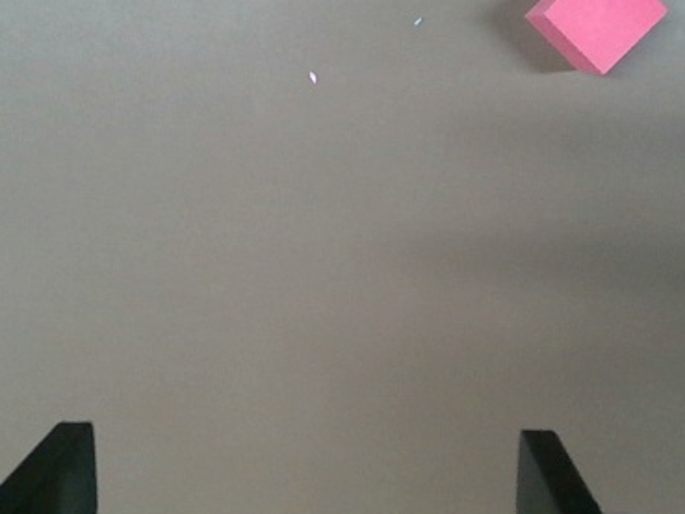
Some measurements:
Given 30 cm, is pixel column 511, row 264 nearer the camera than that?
no
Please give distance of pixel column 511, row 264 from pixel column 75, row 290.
about 36.1 cm
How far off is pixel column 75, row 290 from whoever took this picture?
about 60.6 cm
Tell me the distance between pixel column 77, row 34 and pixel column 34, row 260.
about 19.0 cm
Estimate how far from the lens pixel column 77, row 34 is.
about 54.0 cm
